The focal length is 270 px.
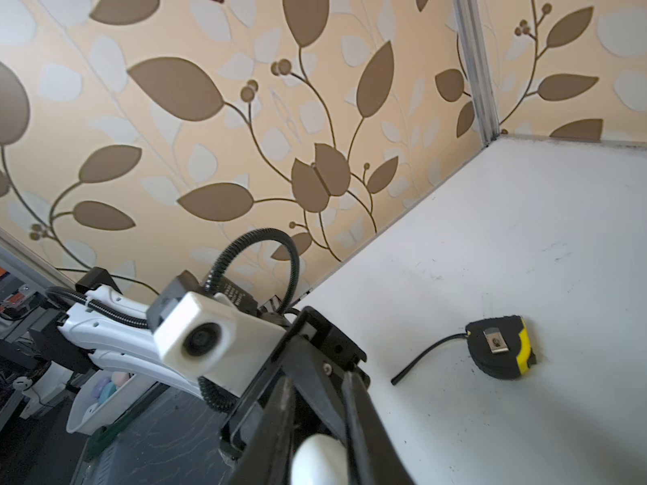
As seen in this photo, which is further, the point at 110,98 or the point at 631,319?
the point at 110,98

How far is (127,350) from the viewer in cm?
33.5

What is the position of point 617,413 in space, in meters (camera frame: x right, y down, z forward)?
(0.299, 0.164, 0.287)

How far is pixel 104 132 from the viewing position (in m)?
0.47

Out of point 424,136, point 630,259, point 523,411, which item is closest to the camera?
point 523,411

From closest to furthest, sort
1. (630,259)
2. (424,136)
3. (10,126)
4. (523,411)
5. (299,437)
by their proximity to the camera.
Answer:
(299,437) → (523,411) → (630,259) → (10,126) → (424,136)

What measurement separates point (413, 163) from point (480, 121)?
8.82 inches

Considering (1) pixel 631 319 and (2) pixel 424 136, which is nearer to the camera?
(1) pixel 631 319

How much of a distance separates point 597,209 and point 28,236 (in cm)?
98.8

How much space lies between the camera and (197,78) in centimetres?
49.3

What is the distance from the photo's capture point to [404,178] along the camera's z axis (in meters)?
0.74

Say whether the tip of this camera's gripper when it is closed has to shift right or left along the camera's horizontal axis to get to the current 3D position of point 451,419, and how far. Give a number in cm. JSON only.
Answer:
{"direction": "right", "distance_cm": 16.4}

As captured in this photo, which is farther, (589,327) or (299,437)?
(589,327)

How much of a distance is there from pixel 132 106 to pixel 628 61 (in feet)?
2.81

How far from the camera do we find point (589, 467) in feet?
0.90

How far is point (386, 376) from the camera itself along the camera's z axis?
1.419 feet

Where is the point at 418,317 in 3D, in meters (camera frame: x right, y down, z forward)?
(0.163, 0.120, 0.476)

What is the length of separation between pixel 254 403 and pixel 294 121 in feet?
1.75

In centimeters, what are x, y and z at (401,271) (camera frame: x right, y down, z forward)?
(16.1, 5.5, 56.5)

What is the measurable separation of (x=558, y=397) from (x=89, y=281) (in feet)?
1.93

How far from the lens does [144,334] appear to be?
32.3cm

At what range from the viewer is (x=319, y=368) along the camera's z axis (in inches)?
6.53

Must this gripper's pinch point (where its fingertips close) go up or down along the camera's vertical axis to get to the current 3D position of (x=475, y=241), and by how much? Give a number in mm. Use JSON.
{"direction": "up", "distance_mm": 50}

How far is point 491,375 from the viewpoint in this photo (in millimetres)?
357

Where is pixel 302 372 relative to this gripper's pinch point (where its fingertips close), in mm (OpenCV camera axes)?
(-10, 25, 70)

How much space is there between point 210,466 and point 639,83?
0.95 m

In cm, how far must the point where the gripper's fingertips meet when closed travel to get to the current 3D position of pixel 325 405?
6.0
